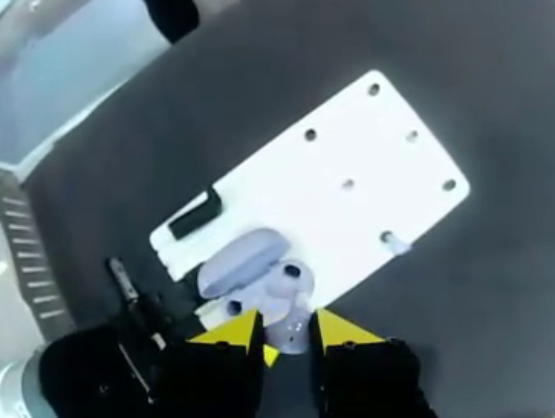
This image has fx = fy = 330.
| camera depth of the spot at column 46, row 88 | 1238 millimeters. |
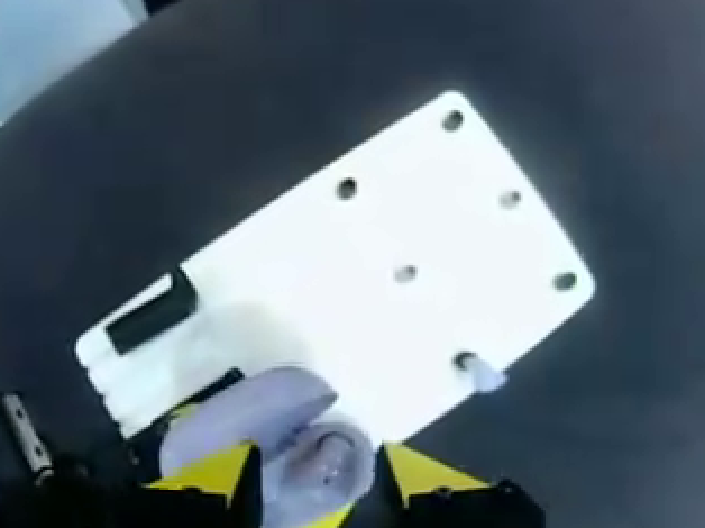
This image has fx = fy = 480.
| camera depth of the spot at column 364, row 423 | 259 millimeters. |
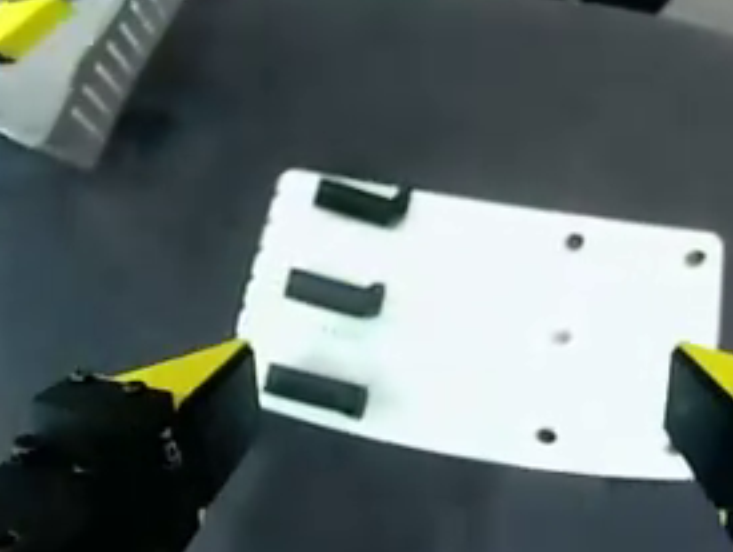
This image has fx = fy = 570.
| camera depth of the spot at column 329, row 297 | 335 millimeters. |
